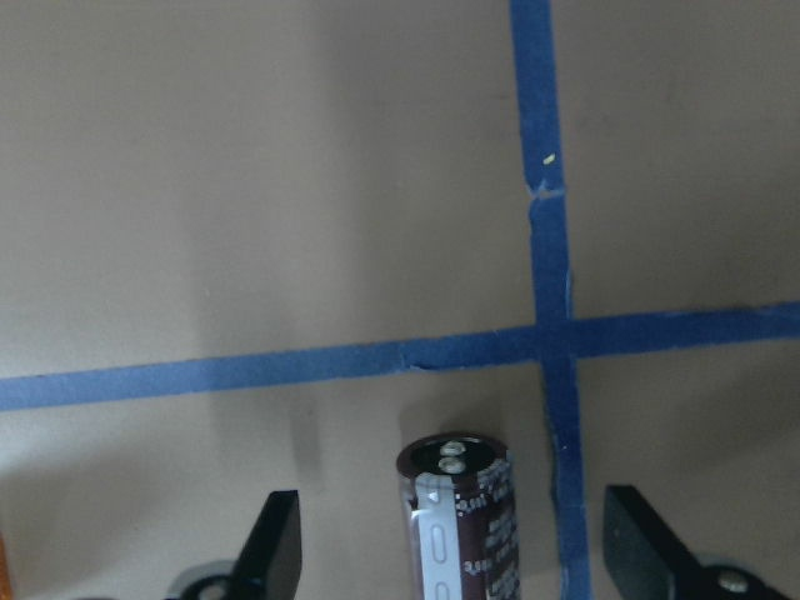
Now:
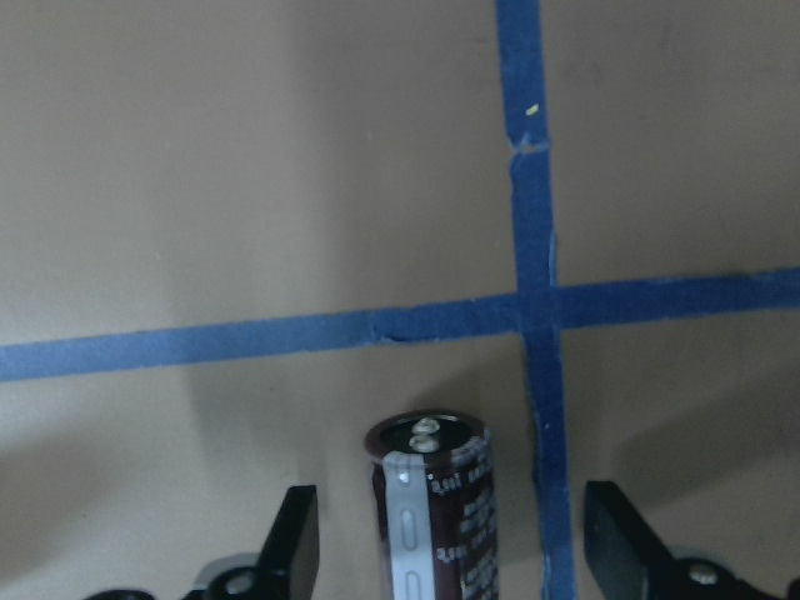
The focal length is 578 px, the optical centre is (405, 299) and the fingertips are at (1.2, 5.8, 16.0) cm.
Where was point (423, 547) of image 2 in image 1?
[451, 561]
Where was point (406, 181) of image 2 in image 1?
[433, 225]
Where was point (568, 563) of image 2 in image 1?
[585, 575]
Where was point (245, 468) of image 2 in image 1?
[285, 485]
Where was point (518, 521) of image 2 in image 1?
[537, 536]
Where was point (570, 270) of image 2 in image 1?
[585, 304]
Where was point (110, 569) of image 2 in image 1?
[159, 578]
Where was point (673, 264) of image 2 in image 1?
[681, 299]
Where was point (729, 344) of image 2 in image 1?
[734, 372]
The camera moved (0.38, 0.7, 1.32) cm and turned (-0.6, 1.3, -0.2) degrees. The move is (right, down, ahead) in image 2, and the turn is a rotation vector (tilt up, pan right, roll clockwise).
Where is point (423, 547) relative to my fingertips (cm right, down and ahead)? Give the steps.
Match in image 1: (451, 561)
Lens distortion: small
Without the rotation = (451, 561) rotated by (0.6, -1.3, 0.2) degrees = (437, 553)
Shift in x = 437 - 423 = 14 px
Pixels from centre = 437 - 405 = 32 px
Depth = (focal length * move right - pixels from centre * move ahead) / shift = (578 * 0.38 - 32 * 1.32) / 14 = (219.64 - 42.24) / 14 = 177.4 / 14 = 12.7 cm
Right of the camera = (x - centre x) * depth / focal length = (423 - 405) * 12.7 / 578 = 0.4 cm
Down from the camera = (y - centre y) * depth / focal length = (547 - 299) * 12.7 / 578 = 5.4 cm
Offset = (right, down, depth) - fingertips = (0.4, 5.4, 12.7) - (1.2, 5.8, 16.0) = (-0.8, -0.4, -3.3) cm
Between the fingers? maybe
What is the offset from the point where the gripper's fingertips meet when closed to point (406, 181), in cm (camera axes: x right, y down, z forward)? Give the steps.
Match in image 1: (433, 225)
Lens distortion: small
Without the rotation = (433, 225) rotated by (0.6, -1.3, 0.2) degrees = (420, 219)
Shift in y = 219 - 181 = 38 px
Pixels from centre = 219 - 299 = -80 px
Depth = (focal length * move down - pixels from centre * move ahead) / shift = (578 * 0.7 - (-80) * 1.32) / 38 = (404.6 - (-105.6)) / 38 = 510.2 / 38 = 13.4 cm
Right of the camera = (x - centre x) * depth / focal length = (406 - 405) * 13.4 / 578 = 0.0 cm
Down from the camera = (y - centre y) * depth / focal length = (181 - 299) * 13.4 / 578 = -2.7 cm
Offset = (right, down, depth) - fingertips = (0.0, -2.7, 13.4) - (1.2, 5.8, 16.0) = (-1.2, -8.5, -2.6) cm
Between the fingers? no
